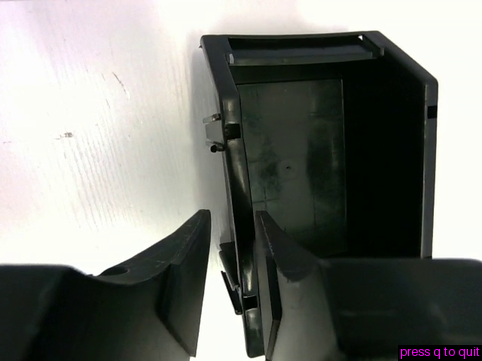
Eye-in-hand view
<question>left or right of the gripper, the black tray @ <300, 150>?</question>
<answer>Right, as far as I can tell.</answer>
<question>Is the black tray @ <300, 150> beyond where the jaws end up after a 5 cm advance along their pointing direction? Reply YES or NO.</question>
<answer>YES</answer>
